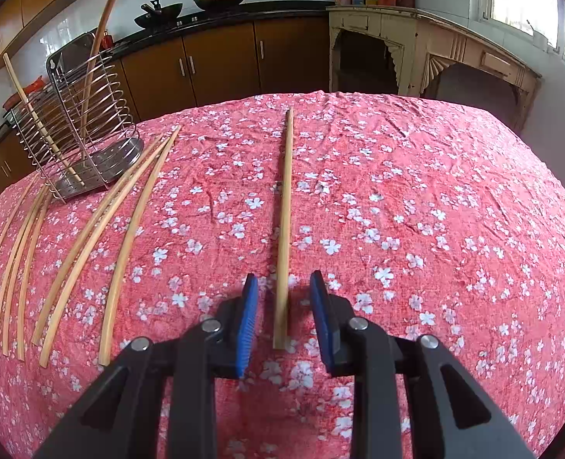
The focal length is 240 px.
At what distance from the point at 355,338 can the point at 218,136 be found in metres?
0.231

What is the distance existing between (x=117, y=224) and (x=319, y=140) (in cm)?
20.3

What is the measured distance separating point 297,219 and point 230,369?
11.1 cm

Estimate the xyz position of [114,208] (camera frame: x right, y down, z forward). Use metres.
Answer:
(-0.150, -0.017, 0.173)

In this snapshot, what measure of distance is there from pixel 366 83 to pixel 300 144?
882 mm

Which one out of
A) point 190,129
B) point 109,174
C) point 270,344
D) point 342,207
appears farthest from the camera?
point 190,129

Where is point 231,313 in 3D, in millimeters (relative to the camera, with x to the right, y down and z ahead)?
(-20, 34, 90)

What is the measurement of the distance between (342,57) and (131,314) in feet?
4.479

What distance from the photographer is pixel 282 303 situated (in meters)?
0.122

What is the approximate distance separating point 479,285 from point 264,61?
4.410 feet

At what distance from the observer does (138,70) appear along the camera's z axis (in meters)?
0.905

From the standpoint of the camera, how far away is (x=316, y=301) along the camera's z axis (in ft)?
0.328

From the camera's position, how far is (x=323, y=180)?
0.184 meters

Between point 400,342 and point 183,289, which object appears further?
point 183,289

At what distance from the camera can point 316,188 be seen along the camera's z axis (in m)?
0.178

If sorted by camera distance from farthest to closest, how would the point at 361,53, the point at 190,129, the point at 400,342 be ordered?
the point at 361,53
the point at 190,129
the point at 400,342

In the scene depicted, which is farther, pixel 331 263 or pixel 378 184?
pixel 378 184

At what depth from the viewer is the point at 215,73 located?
3.448ft

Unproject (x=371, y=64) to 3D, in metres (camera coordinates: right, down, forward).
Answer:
(0.515, -0.957, 1.068)

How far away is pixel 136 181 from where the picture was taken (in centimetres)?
19.7

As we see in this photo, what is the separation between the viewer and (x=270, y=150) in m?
0.213

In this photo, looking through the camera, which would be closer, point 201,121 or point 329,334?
point 329,334

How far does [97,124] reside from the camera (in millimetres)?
1050
